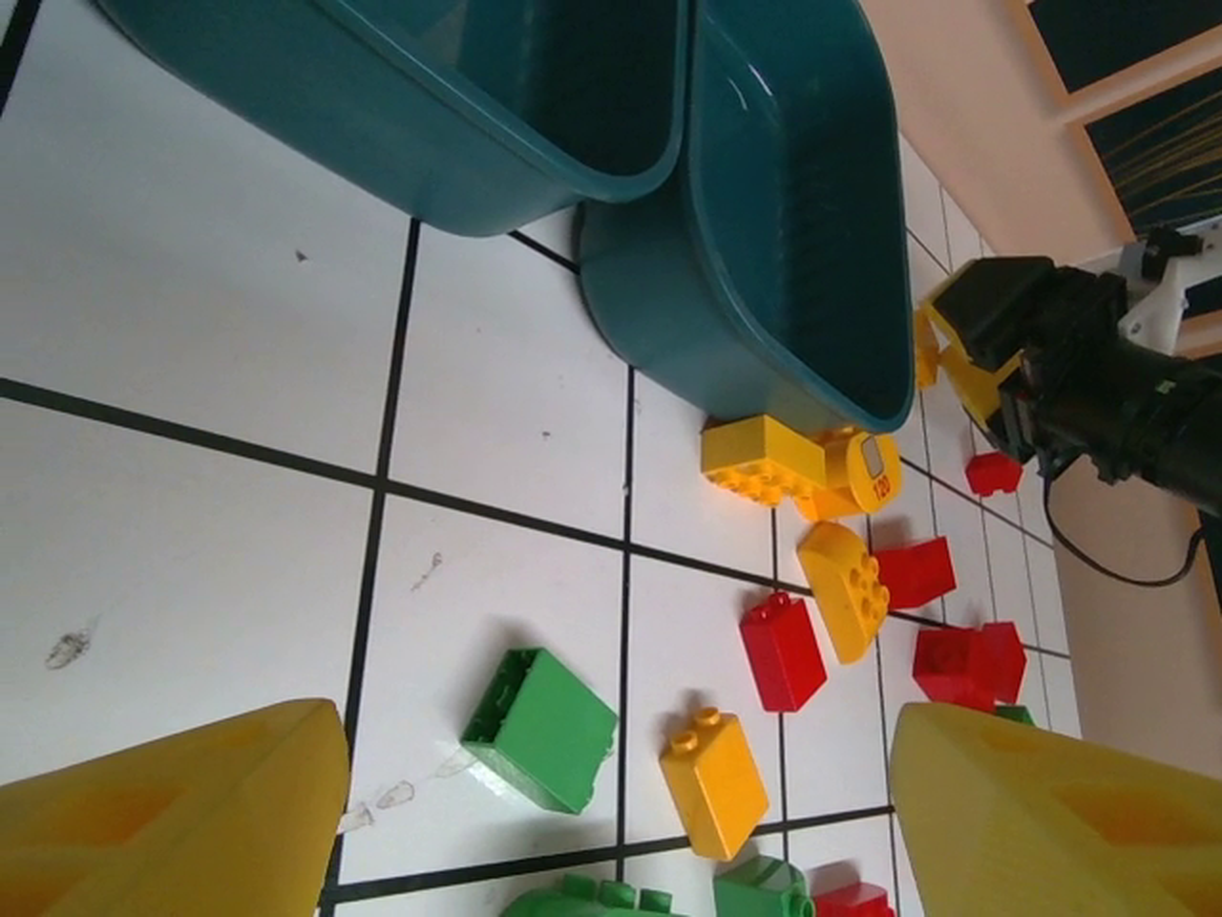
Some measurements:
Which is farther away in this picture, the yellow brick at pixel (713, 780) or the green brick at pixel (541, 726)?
the yellow brick
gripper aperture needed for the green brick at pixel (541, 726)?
42 mm
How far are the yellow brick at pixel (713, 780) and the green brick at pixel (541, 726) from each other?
81 mm
